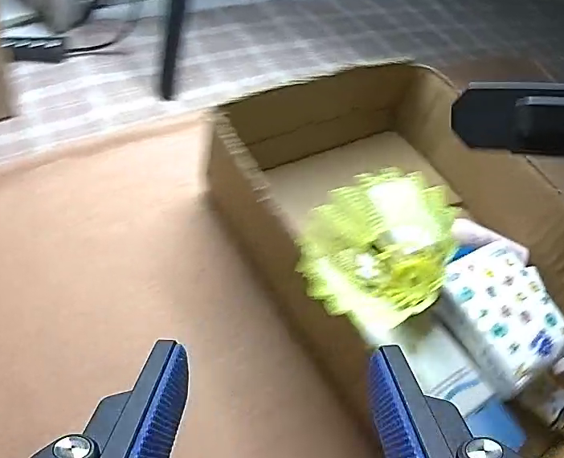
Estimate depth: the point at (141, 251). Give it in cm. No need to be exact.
That's 27 cm.
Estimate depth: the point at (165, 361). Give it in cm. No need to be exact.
That's 10 cm.
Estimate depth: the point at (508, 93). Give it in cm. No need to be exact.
That's 12 cm.
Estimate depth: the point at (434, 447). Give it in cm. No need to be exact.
That's 8 cm.
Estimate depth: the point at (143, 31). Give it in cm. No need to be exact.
That's 40 cm.
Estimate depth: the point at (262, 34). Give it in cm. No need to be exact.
That's 43 cm.
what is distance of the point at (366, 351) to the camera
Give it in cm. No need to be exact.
Estimated at 20 cm.
